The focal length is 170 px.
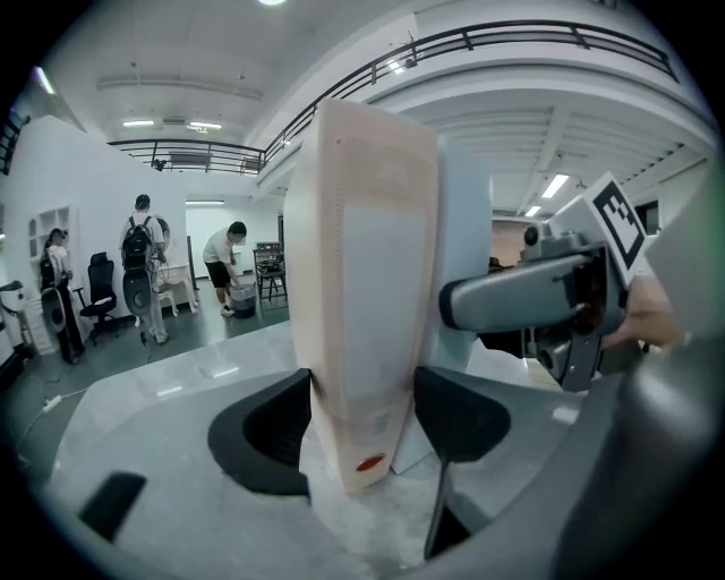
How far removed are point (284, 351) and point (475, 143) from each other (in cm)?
320.1

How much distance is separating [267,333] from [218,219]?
18.166ft

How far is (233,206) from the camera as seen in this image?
4.125 m

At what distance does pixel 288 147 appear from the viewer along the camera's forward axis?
239.6cm

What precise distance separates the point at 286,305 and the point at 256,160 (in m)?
4.269

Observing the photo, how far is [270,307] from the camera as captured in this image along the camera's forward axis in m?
2.474

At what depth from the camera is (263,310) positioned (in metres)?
2.343

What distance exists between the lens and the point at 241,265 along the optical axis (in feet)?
15.221

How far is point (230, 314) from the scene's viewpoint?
2.055m

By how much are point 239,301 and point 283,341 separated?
6.853 ft

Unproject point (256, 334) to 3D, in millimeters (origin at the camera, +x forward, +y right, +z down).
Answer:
(454, -316, 151)

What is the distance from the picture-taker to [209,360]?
304 mm

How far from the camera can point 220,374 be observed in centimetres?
27.6

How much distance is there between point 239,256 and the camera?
456.0cm

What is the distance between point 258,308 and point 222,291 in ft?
2.198

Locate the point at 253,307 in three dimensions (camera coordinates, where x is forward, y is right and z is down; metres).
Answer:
(2.158, -1.531, 0.325)

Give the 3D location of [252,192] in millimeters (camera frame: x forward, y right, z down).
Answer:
(3744, -2910, -2450)
